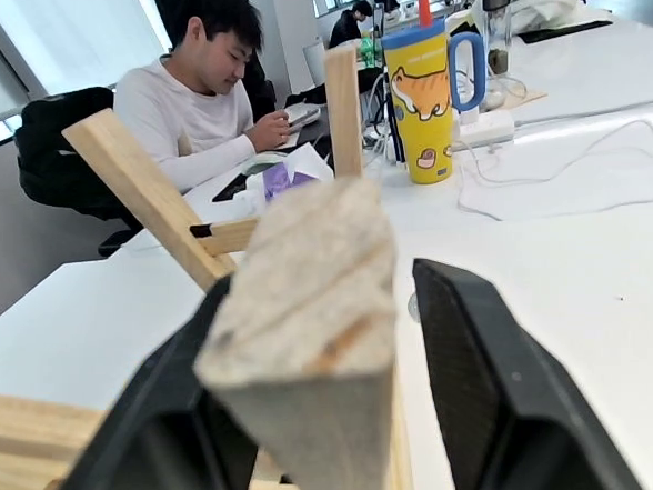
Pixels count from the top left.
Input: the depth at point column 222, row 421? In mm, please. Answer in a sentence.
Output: The camera sees point column 222, row 421 at a depth of 60 mm.
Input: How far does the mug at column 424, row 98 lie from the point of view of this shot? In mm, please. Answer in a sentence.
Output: Relative to the camera, the mug at column 424, row 98 sits at a depth of 465 mm.
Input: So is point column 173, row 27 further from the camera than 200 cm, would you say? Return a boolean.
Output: False
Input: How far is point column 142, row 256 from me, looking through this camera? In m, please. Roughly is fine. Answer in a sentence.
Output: Seen from the camera, point column 142, row 256 lies at a depth of 0.65 m.
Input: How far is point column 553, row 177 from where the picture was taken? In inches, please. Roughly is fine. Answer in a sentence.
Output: Along the camera's viewing axis, point column 553, row 177 is 17 in out.
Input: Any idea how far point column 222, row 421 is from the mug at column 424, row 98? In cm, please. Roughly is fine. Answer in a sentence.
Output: The real-world distance between point column 222, row 421 and the mug at column 424, row 98 is approximately 49 cm.
